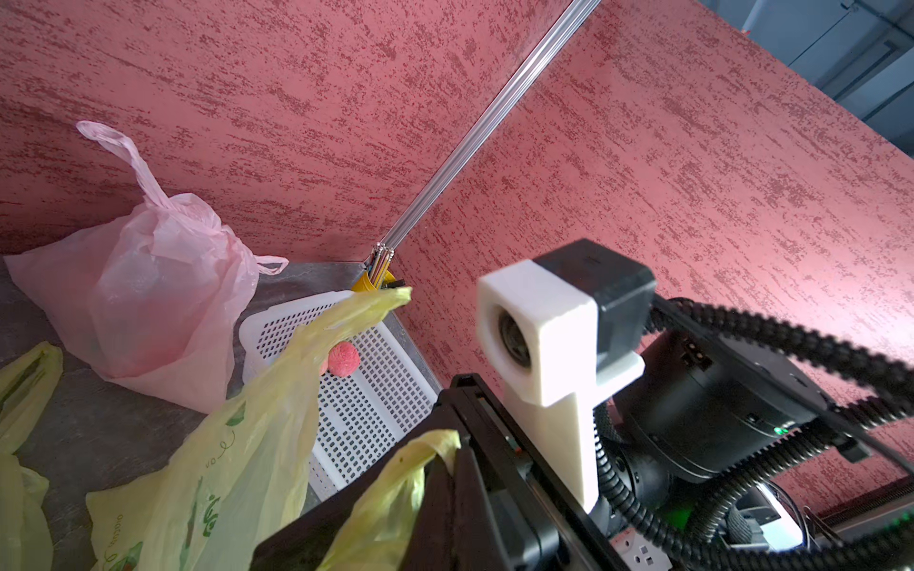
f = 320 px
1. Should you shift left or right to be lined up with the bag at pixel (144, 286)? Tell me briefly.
left
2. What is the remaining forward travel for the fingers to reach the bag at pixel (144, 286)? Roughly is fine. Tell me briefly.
0.26 m.
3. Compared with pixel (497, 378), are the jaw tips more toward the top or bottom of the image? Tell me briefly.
The jaw tips are closer to the bottom edge than pixel (497, 378).
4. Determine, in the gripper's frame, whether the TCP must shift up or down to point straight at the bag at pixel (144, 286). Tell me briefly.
Move down.
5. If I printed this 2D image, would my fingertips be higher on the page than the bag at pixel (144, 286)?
No.
